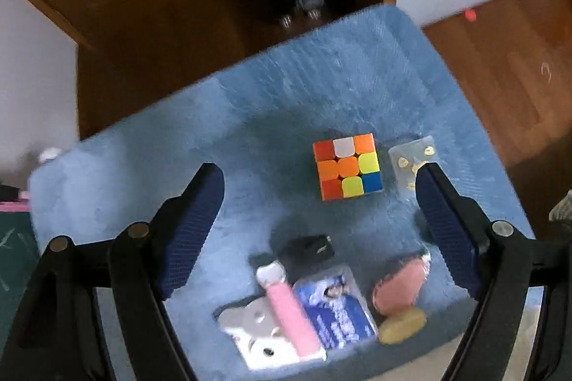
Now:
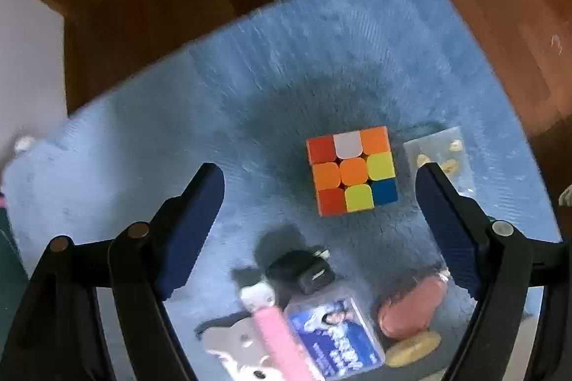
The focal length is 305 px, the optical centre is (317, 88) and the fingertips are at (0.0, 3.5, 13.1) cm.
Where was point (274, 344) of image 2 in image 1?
[284, 317]
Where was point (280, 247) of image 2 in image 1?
[289, 233]
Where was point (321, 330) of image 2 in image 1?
[323, 303]
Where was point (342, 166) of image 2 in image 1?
[340, 162]
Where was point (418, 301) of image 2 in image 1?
[405, 281]
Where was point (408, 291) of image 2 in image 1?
[396, 273]
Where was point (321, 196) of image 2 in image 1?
[323, 185]
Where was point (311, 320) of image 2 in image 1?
[315, 294]
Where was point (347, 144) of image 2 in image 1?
[344, 146]
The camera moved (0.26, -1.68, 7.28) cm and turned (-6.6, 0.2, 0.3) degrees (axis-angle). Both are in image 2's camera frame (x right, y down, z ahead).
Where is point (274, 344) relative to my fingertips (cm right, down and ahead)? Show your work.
In image 1: (284, 317)
Lens distortion: too large to triangulate
Estimated depth ≈ 16.7 cm
Right of the camera ≈ -3.2 cm
Down from the camera ≈ 19.3 cm
Offset = (right, down, depth) - fingertips = (-3.2, 19.3, 16.7) - (0.0, 3.5, 13.1) = (-3.2, 15.8, 3.6) cm
Between the fingers? no
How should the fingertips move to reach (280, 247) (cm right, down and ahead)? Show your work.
In image 1: (289, 233)
Lens distortion: noticeable, but triangulation still works here
Corrected for the turn = (289, 233) rotated by (6.6, -0.2, -0.3) degrees = (290, 192)
Shift in y = 192 - 247 = -55 px
Pixels from centre = 192 - 88 = 104 px
Depth = (focal length * move down - pixels from centre * move ahead) / shift = (305 * (-1.68) - 104 * 7.28) / (-55) = (-512.4 - 757.12) / (-55) = -1269.52 / (-55) = 23.1 cm
Right of the camera ≈ -3.1 cm
Down from the camera ≈ 13.5 cm
Offset = (right, down, depth) - fingertips = (-3.1, 13.5, 23.1) - (0.0, 3.5, 13.1) = (-3.1, 10.0, 10.0) cm
Between the fingers? no
